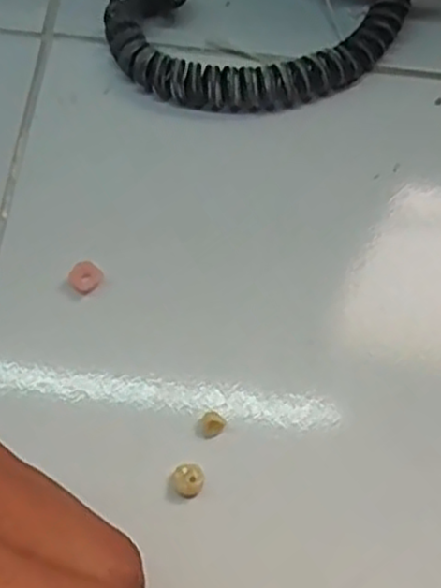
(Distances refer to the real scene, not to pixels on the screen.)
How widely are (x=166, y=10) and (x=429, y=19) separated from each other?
114mm

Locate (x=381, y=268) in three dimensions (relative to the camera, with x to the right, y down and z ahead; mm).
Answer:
(176, -29, 802)

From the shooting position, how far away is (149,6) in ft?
0.98

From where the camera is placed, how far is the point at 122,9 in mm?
292

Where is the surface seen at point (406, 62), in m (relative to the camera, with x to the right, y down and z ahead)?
(0.080, -0.100, 0.308)

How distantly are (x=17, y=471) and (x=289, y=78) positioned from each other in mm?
182

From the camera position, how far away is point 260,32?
0.31m

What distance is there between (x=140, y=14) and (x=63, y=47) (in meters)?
0.04

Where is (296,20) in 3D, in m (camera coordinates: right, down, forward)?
(0.033, -0.120, 0.312)

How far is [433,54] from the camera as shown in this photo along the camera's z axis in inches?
12.14

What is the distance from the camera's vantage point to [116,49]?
28.8 cm

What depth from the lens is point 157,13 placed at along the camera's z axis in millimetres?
303

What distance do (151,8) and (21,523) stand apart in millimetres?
217

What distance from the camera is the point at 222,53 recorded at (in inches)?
11.98

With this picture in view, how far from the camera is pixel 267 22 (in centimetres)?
31.2

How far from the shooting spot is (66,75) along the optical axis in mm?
297

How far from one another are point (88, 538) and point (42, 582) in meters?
0.02
